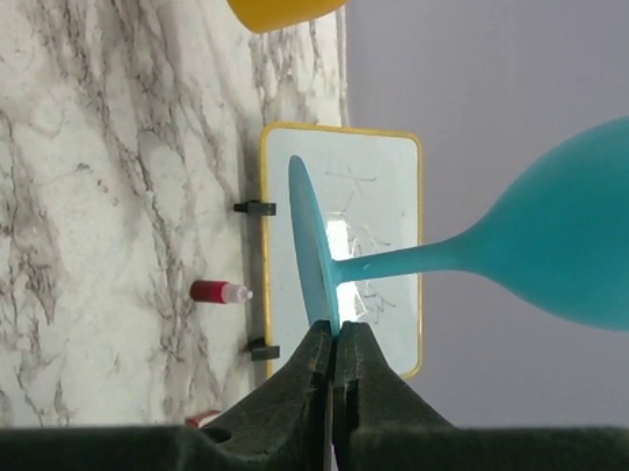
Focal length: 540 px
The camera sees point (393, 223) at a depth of 63.2 centimetres.
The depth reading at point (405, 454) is 3.2 centimetres.
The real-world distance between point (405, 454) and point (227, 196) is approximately 52.1 centimetres.
